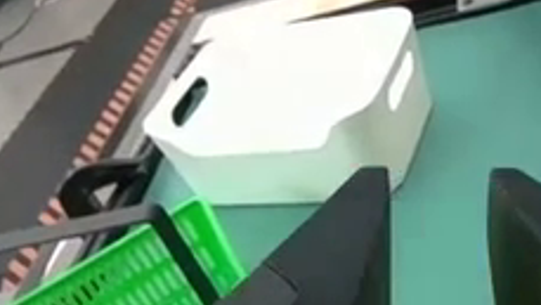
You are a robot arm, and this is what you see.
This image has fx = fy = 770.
The width across the white basket near <294, 107> works out to 20.8 cm.
The scene depth at the green basket near <119, 303> is 51.0 cm.
The white basket near <294, 107> appears at a camera distance of 64.3 cm.
